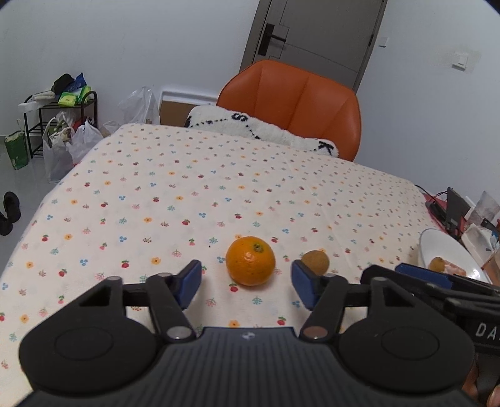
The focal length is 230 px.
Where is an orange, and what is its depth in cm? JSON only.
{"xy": [250, 262], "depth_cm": 16.6}
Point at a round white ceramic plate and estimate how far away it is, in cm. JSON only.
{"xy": [436, 243], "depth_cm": 26.3}
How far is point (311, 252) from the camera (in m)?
0.200
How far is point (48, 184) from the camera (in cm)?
112.9
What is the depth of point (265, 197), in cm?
28.6
